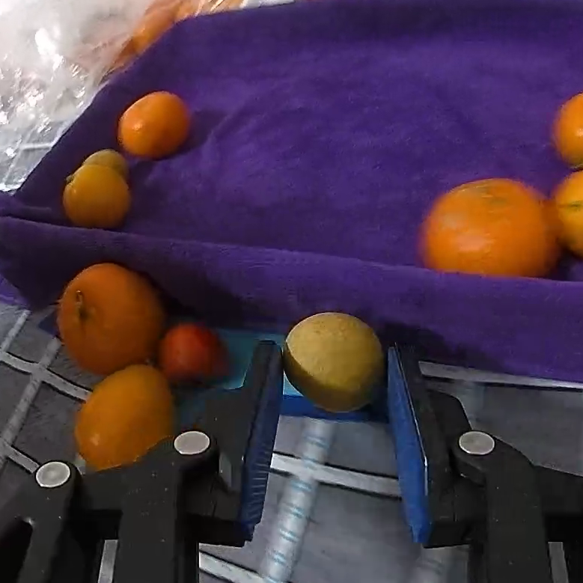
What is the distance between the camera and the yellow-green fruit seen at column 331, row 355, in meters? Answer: Approximately 0.110 meters.
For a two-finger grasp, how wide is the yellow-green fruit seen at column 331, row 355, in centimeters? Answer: Approximately 2.5 centimeters.
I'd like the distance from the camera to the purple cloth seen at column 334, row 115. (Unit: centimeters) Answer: Approximately 23.3 centimeters.
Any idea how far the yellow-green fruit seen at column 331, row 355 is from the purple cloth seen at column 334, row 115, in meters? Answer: Approximately 0.154 meters.
